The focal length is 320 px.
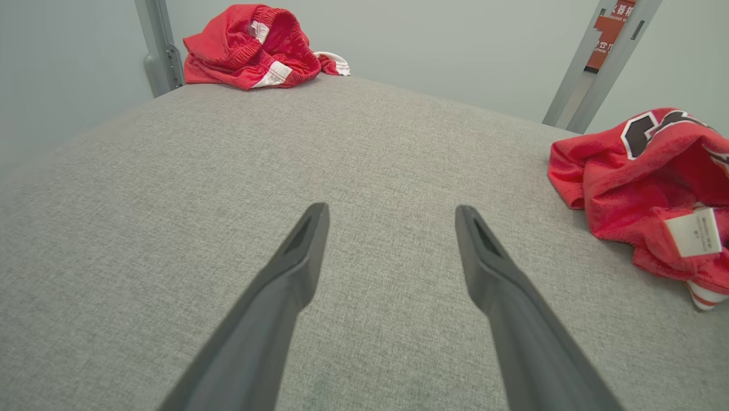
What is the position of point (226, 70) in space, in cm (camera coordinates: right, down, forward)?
(-17.2, -17.0, 39.5)

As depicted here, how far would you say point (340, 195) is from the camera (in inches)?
9.74

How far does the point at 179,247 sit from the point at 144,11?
0.751m

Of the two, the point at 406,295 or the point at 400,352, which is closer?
the point at 400,352

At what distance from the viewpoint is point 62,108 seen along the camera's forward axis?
1.900ft

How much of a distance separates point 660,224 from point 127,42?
3.003 ft

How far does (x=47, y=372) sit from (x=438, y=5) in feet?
2.433

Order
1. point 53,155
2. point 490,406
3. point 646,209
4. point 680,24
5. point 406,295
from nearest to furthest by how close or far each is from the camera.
point 490,406
point 406,295
point 646,209
point 53,155
point 680,24

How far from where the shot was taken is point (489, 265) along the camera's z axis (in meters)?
0.076

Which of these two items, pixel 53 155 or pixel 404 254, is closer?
pixel 404 254

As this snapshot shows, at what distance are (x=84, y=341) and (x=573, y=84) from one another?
822 mm

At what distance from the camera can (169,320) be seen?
17.5 cm

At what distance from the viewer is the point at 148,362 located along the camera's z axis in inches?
6.39

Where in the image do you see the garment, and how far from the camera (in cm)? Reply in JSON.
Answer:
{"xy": [653, 189], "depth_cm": 21.5}

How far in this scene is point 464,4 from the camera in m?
0.602

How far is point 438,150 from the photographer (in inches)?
12.10

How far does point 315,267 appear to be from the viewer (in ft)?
0.289

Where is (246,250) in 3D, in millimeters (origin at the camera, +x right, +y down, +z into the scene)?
(-75, 29, 207)
